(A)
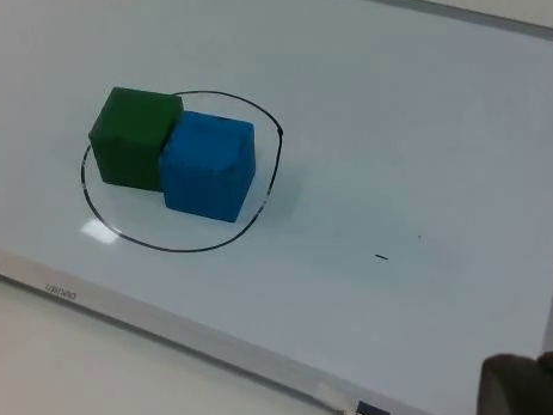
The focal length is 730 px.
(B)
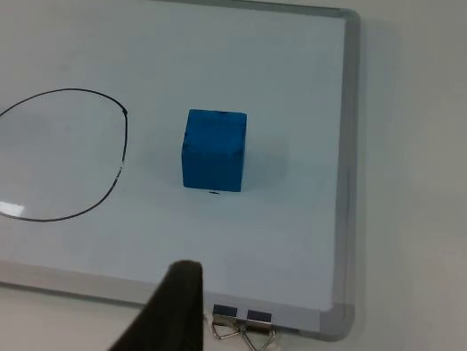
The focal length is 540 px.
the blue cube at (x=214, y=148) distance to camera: 43.2 cm
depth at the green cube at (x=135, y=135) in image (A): 47.3 cm
